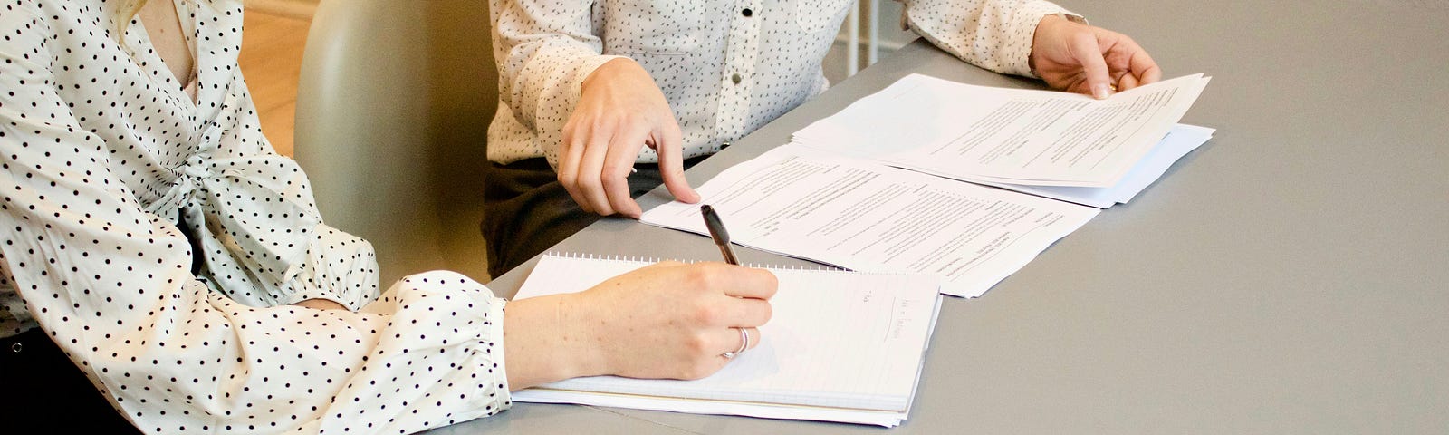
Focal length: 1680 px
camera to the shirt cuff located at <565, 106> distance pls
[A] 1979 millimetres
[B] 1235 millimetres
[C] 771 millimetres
B
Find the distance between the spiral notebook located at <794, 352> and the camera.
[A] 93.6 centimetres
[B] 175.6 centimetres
A
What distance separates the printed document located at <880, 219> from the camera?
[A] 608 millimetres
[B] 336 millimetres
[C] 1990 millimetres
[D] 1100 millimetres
D
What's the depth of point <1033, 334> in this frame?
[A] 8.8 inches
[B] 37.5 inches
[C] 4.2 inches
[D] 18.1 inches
B
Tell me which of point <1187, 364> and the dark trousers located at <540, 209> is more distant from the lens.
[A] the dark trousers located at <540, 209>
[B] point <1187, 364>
A
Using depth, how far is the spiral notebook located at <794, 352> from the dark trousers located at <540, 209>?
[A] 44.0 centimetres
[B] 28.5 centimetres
A
